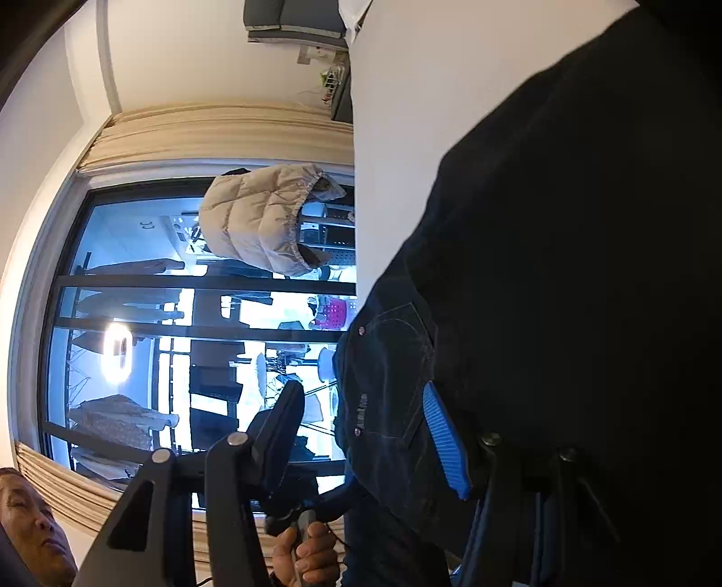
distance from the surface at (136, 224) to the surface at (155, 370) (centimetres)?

158 cm.

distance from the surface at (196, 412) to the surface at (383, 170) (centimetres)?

279 cm.

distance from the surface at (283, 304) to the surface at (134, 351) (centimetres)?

195 cm.

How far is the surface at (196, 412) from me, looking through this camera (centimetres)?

228 cm.

